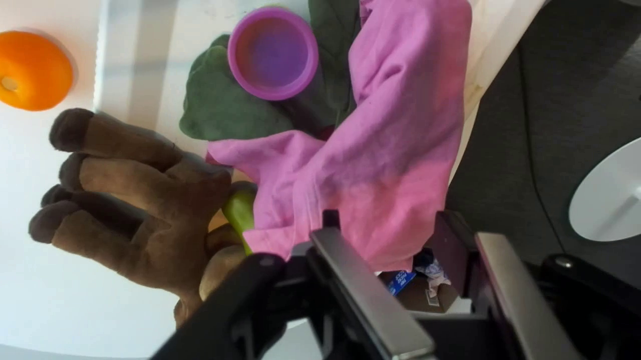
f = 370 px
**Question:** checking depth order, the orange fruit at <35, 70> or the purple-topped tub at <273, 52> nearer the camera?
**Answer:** purple-topped tub

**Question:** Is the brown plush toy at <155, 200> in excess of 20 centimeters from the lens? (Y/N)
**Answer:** Y.

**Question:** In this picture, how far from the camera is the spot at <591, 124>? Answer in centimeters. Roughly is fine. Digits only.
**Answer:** 130

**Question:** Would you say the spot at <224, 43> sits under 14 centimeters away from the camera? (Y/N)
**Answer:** N.

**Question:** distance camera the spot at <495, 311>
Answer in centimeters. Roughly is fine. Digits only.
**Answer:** 10

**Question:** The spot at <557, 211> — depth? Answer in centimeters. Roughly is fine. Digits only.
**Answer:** 150

